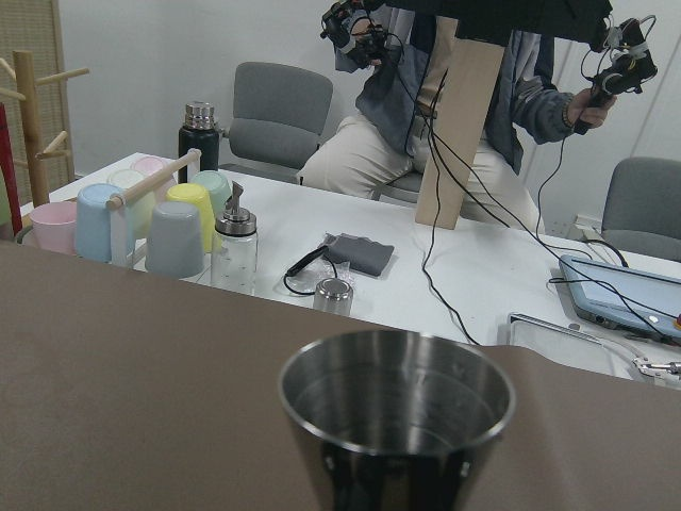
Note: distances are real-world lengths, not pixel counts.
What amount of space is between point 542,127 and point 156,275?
1.173 meters

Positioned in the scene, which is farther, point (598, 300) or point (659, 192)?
point (659, 192)

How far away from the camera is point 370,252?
0.929 metres

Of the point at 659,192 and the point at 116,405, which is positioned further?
the point at 659,192

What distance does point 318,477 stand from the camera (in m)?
0.208

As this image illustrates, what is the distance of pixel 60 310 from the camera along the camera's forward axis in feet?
1.657

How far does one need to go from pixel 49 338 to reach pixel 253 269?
24.8 centimetres

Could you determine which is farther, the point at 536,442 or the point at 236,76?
the point at 236,76

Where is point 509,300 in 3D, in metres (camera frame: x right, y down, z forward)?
(0.300, 0.076, 0.884)

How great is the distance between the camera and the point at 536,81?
1.403 meters

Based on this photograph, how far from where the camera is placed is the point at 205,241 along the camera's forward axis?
657 mm

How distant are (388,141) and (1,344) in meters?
1.114

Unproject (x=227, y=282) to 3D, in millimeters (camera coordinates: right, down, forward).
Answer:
(-145, 31, 632)

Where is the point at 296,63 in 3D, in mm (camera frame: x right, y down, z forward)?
(-205, -893, 2265)

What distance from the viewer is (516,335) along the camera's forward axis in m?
0.721

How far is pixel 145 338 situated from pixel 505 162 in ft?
3.992

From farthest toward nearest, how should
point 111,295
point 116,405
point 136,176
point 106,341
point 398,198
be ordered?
1. point 398,198
2. point 136,176
3. point 111,295
4. point 106,341
5. point 116,405

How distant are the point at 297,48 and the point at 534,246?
62.08 inches

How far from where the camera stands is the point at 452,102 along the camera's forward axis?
1025 millimetres

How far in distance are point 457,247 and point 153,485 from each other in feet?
2.683

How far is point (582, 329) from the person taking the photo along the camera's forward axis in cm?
83.1

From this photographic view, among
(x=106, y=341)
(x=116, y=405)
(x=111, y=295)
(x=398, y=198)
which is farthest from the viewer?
(x=398, y=198)

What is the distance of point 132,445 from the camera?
14.84 inches
